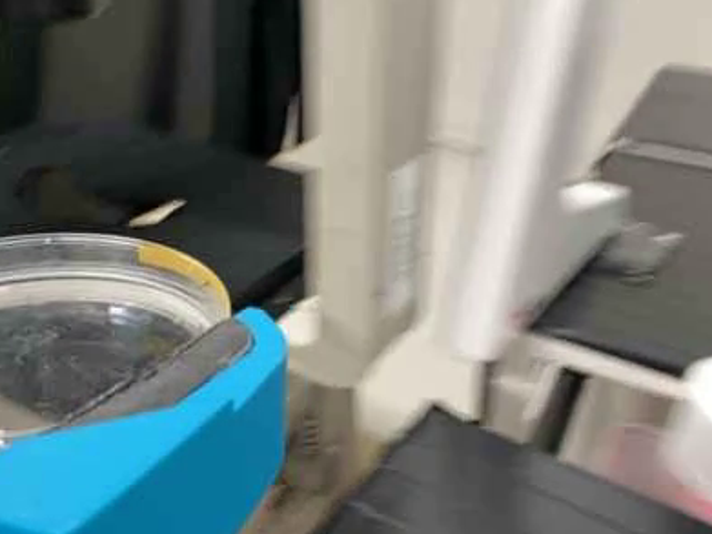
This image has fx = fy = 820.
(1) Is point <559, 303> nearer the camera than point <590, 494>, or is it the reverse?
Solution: point <590, 494>
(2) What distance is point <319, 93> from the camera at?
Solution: 9.6 in
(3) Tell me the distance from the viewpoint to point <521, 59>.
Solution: 10.3 in
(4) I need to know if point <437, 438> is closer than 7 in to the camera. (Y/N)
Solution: N
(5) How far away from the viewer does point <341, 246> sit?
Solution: 10.3 in
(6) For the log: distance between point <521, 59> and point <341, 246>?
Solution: 3.3 in
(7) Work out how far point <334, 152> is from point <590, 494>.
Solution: 4.9 in
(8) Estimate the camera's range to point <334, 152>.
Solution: 9.9 in
